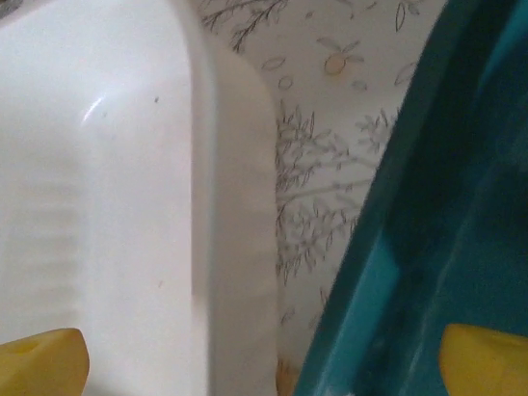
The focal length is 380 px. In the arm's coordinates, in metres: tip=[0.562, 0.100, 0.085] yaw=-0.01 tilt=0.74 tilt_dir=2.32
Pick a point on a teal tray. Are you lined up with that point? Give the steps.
Teal tray: pixel (448, 259)
Spot straight below the gripper: (345, 303)
Offset right in the image ≈ 0.036 m
Offset up in the image ≈ 0.017 m
Image right, in the arm's axes = (cos(yaw), sin(yaw)) = (cos(-0.01), sin(-0.01)) = (1.000, -0.010)
Image up, in the arm's axes = (-sin(yaw), cos(yaw)) = (0.010, 1.000)
Move = offset right * image right + offset up * image up = 0.036 * (1.000, -0.010) + 0.017 * (0.010, 1.000) = (0.036, 0.017) m
New position = tip + move = (0.562, 0.100) + (0.036, 0.017) = (0.598, 0.117) m
Distance to move = sqrt(0.036^2 + 0.017^2) = 0.040 m
Lined up (within 0.02 m)? 0.040 >= 0.02, so no
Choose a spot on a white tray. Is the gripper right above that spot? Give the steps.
White tray: pixel (73, 213)
Spot straight below the gripper: (345, 303)
Offset right in the image ≈ -0.173 m
Offset up in the image ≈ 0.040 m
Image right, in the arm's axes = (cos(yaw), sin(yaw)) = (cos(-0.01), sin(-0.01)) = (1.000, -0.010)
Image up, in the arm's axes = (-sin(yaw), cos(yaw)) = (0.010, 1.000)
Move = offset right * image right + offset up * image up = -0.173 * (1.000, -0.010) + 0.040 * (0.010, 1.000) = (-0.173, 0.042) m
New position = tip + move = (0.562, 0.100) + (-0.173, 0.042) = (0.389, 0.142) m
Distance to move = sqrt((-0.173)^2 + 0.042^2) = 0.178 m
Lined up (within 0.02 m)? 0.178 >= 0.02, so no
